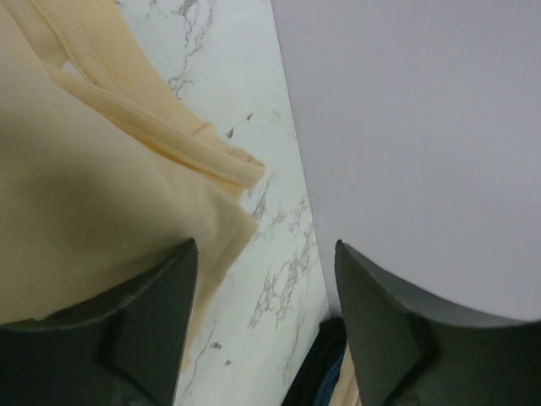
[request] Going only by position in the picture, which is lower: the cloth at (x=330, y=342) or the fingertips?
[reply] The cloth at (x=330, y=342).
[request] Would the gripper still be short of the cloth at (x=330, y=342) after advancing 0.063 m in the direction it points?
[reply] No.
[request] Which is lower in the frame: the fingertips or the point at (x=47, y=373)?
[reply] The point at (x=47, y=373).
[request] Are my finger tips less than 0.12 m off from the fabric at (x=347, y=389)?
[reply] No.
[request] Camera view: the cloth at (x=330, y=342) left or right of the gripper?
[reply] right
